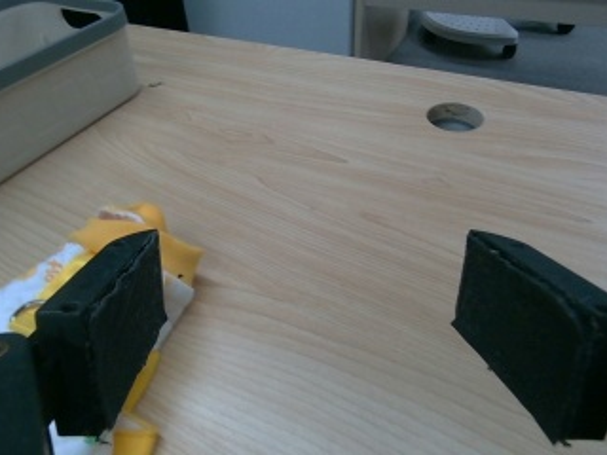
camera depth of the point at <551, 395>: 7.2 cm
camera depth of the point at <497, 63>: 160.5 cm
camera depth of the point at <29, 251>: 29.4 cm
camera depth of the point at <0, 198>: 34.0 cm
